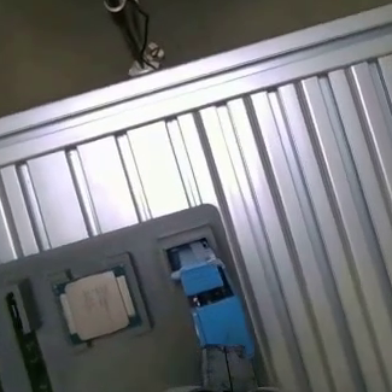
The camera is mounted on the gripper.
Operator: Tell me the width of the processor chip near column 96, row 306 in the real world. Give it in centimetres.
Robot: I'd put it at 4.9 cm.
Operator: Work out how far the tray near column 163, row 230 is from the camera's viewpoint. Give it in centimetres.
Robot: The tray near column 163, row 230 sits about 34.8 cm away.
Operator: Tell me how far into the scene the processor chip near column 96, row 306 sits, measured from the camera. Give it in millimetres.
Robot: Approximately 331 mm.
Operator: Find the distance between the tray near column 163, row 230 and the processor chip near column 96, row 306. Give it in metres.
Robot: It comes to 0.071 m.
